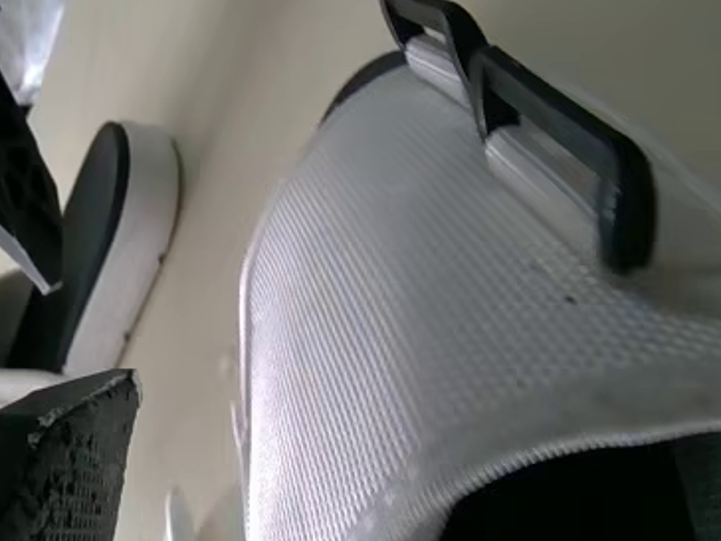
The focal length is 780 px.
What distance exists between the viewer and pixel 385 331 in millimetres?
90

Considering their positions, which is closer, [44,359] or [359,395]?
[359,395]

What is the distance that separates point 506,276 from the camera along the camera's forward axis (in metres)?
0.084

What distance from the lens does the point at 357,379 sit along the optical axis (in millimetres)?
90

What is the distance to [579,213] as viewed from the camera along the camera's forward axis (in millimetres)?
84

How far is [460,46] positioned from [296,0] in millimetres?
165

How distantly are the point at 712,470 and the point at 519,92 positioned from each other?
4.8 centimetres

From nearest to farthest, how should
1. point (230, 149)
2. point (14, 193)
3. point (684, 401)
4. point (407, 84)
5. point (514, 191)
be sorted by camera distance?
point (684, 401), point (514, 191), point (407, 84), point (14, 193), point (230, 149)

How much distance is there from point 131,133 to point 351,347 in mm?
246

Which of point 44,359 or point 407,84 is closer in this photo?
point 407,84

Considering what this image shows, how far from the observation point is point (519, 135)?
9.6 cm

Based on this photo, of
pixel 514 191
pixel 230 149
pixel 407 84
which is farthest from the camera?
pixel 230 149

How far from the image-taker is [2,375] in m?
0.325

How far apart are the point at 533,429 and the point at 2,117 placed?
0.181m

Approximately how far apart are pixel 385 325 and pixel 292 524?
2.5cm

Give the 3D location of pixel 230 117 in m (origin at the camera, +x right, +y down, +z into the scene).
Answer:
(-0.049, -0.057, 0.295)

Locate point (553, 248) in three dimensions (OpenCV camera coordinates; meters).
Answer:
(0.020, -0.002, 0.084)

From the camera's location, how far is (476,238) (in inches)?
3.59

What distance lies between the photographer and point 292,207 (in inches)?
5.08

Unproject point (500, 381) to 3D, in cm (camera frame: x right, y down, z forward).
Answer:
(1.3, 1.0, 7.4)

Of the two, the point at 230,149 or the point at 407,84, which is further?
the point at 230,149

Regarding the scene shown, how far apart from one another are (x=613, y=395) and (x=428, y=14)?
0.078m

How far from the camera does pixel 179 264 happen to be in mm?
313
